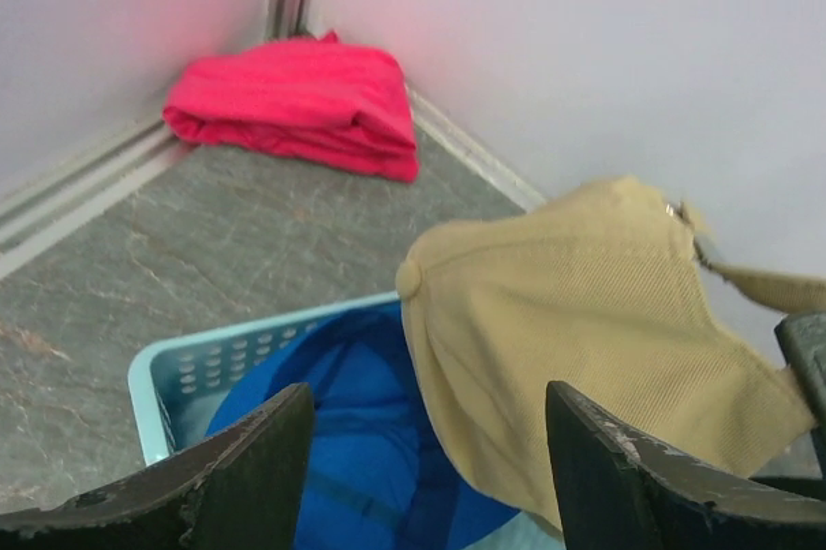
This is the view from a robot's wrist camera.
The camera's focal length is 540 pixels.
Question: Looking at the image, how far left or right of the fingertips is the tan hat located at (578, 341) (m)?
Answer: Best guess: 0.055 m right.

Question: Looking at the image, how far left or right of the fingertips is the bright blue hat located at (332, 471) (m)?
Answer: Best guess: 0.067 m left.

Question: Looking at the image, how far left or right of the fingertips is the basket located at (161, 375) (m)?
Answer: Best guess: 0.147 m left.

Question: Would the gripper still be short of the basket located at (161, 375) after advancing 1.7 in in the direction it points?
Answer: yep

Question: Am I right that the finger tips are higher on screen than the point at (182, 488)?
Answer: Yep.

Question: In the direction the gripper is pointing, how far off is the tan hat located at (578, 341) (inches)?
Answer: About 1.6 in along the axis.

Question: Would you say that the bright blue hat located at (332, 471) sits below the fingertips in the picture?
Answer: Yep.

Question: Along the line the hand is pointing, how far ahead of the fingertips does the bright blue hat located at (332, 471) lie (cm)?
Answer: About 7.4 cm, forward only.

